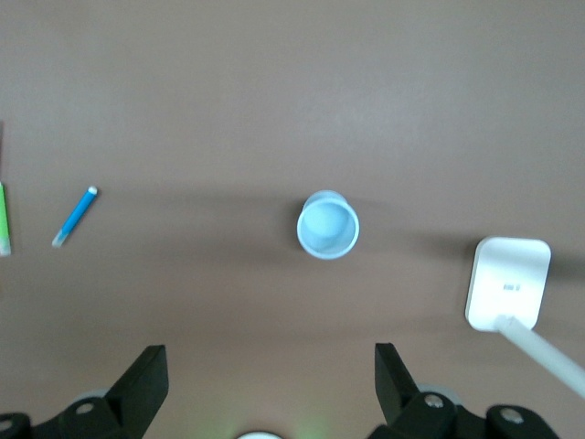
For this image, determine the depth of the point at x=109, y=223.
24.9 inches from the camera.
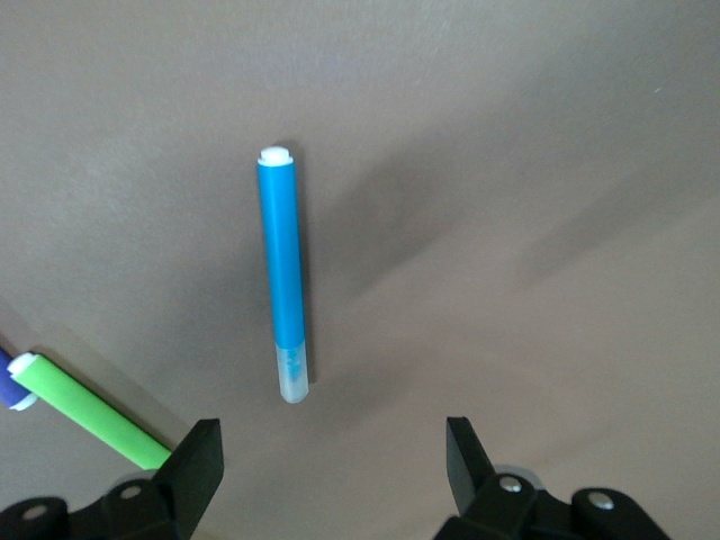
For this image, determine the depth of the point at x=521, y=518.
3.7 inches from the camera.
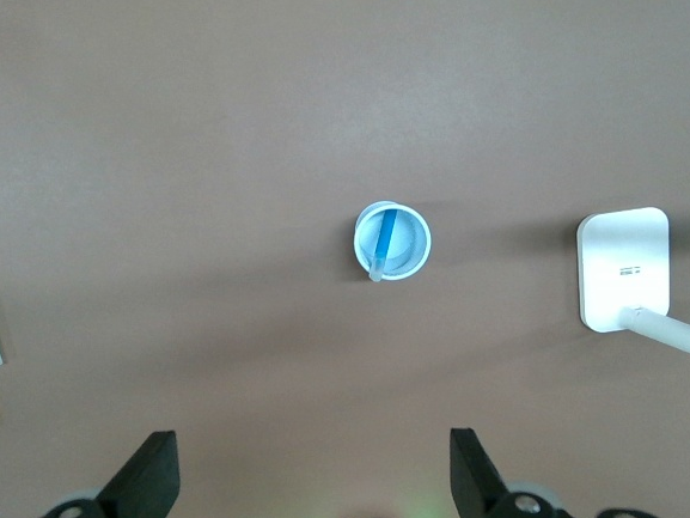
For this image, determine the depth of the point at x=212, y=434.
27.1 inches from the camera.
